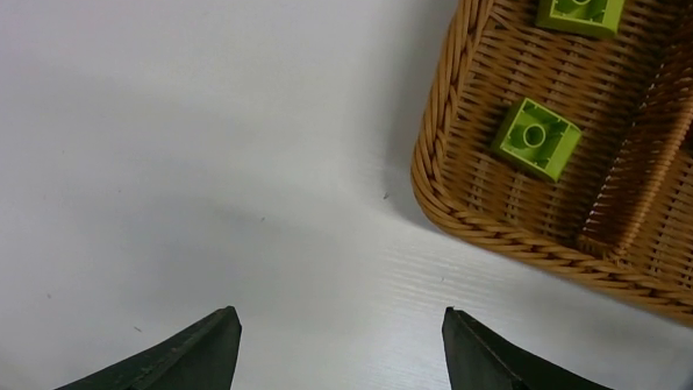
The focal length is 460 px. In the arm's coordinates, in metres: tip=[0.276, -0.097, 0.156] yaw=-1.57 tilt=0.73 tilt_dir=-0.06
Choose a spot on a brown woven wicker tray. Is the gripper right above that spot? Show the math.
Brown woven wicker tray: at (630, 224)
Where the gripper would land: (335, 257)
Gap right in the image ≈ 0.156 m
Gap up in the image ≈ 0.024 m
Image right, in the arm's axes = (cos(yaw), sin(yaw)) = (cos(-1.57), sin(-1.57)) = (0.001, -1.000)
Image up, in the arm's axes = (-sin(yaw), cos(yaw)) = (1.000, 0.001)
Move = gap right × image right + gap up × image up = 0.156 × (0.001, -1.000) + 0.024 × (1.000, 0.001) = (0.024, -0.156) m
Goal = tip + move = (0.276, -0.097) + (0.024, -0.156) = (0.300, -0.253) m
Distance to move = √(0.024² + (-0.156)²) = 0.158 m
Lined up (within 0.02 m)? 0.158 ≥ 0.02, so no
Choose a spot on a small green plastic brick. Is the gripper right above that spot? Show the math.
Small green plastic brick: at (535, 139)
Where the gripper would land: (335, 257)
Gap right in the image ≈ 0.118 m
Gap up in the image ≈ 0.072 m
Image right, in the arm's axes = (cos(yaw), sin(yaw)) = (cos(-1.57), sin(-1.57)) = (0.001, -1.000)
Image up, in the arm's axes = (-sin(yaw), cos(yaw)) = (1.000, 0.001)
Move = gap right × image right + gap up × image up = 0.118 × (0.001, -1.000) + 0.072 × (1.000, 0.001) = (0.072, -0.118) m
Goal = tip + move = (0.276, -0.097) + (0.072, -0.118) = (0.348, -0.215) m
Distance to move = √(0.072² + (-0.118)²) = 0.138 m
Lined up (within 0.02 m)? 0.138 ≥ 0.02, so no
